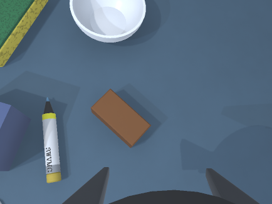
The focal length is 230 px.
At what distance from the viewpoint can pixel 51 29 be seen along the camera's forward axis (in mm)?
305

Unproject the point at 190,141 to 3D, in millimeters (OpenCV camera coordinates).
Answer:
(66, 49, 284)

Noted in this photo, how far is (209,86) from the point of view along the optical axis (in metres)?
0.309

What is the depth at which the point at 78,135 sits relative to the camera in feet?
0.888

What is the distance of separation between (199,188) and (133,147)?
0.090m

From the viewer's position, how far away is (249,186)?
27.7 cm

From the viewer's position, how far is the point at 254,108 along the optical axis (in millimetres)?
308

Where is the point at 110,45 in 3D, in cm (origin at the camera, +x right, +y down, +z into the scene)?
(-3.4, -7.3, 30.8)

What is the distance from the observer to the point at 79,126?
274 millimetres

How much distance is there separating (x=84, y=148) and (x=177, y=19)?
0.715 feet

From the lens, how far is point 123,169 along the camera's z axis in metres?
0.266

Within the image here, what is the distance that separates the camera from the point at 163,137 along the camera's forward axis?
0.924 ft

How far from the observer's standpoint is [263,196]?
0.904ft

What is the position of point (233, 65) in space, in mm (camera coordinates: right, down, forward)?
(135, -51, 323)
